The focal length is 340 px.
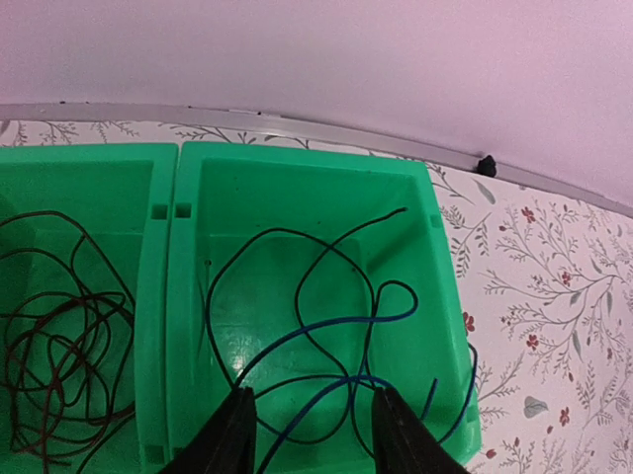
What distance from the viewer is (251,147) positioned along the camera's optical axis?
14.7 centimetres

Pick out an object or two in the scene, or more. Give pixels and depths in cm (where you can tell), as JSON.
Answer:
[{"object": "thin black wire", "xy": [317, 261]}, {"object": "metal rail", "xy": [326, 133], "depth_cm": 27.9}, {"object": "blue wire", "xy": [390, 318]}]

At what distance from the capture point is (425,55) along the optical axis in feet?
0.724

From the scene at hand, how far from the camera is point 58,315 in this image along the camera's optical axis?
0.515 feet

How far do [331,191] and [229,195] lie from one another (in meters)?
0.051

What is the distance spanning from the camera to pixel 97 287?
0.559ft

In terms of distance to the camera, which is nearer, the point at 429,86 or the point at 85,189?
the point at 85,189

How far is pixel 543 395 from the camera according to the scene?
0.209 meters

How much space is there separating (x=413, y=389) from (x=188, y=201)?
13.8cm

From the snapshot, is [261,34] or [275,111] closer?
[261,34]

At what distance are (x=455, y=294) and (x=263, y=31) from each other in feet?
0.672

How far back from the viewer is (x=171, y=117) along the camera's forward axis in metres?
0.256

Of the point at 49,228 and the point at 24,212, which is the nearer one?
the point at 24,212

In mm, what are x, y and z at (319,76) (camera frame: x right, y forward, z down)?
(5, 244, -122)

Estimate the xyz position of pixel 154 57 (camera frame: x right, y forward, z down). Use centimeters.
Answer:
(-12.2, 21.6, -13.5)

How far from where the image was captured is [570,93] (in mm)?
230

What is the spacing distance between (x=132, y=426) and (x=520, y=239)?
1.080ft

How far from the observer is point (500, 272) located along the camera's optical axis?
248 mm
